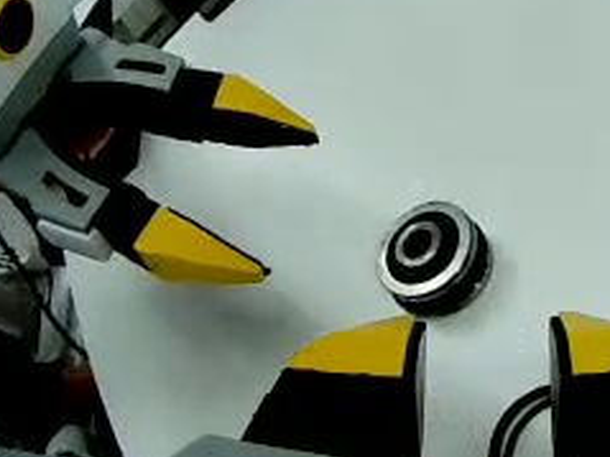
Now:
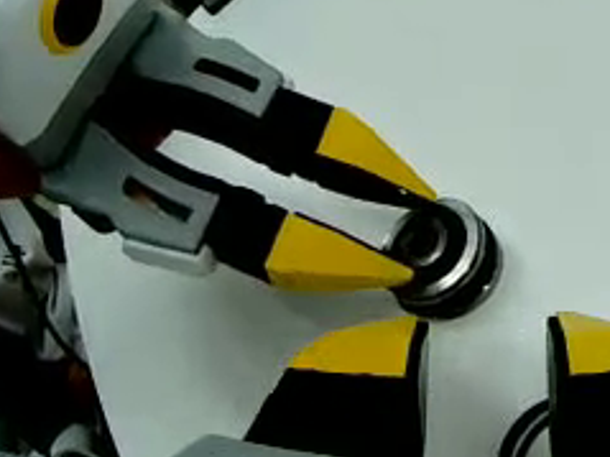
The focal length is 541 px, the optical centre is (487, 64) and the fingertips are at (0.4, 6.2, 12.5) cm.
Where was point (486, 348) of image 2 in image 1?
[482, 347]
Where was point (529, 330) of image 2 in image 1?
[526, 329]
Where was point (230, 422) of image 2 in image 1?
[229, 421]
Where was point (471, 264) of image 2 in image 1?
[463, 263]
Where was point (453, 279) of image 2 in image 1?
[445, 278]
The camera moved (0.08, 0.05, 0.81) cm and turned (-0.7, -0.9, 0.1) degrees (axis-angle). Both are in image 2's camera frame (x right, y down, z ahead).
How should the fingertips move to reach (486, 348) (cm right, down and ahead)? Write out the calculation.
In image 1: (482, 347)
Lens distortion: too large to triangulate
Depth by eye ≈ 16.0 cm
Right of the camera ≈ 0.0 cm
Down from the camera ≈ 9.3 cm
From the fingertips = (right, down, depth) - fingertips = (0.0, 9.3, 16.0) - (0.4, 6.2, 12.5) = (-0.4, 3.1, 3.5) cm
Is that point where the fingertips would close? no
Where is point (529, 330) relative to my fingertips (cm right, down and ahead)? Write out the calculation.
In image 1: (526, 329)
Lens distortion: too large to triangulate
Depth by eye ≈ 15.9 cm
Right of the camera ≈ 1.4 cm
Down from the camera ≈ 8.6 cm
From the fingertips = (right, down, depth) - fingertips = (1.4, 8.6, 15.9) - (0.4, 6.2, 12.5) = (1.0, 2.4, 3.4) cm
Is that point where the fingertips would close? no
